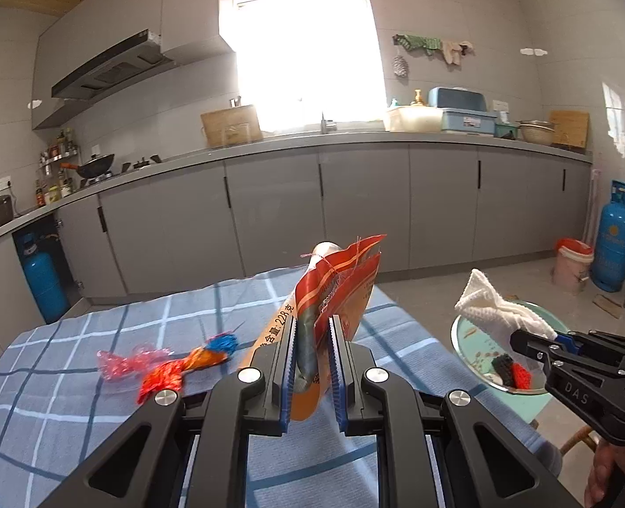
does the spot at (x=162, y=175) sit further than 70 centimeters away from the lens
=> Yes.
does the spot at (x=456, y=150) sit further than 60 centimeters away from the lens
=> Yes.
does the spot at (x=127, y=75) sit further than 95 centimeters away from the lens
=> Yes.
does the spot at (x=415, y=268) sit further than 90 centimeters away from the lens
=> Yes.
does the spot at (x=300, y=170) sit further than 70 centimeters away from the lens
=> Yes.
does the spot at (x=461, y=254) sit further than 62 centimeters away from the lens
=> Yes.
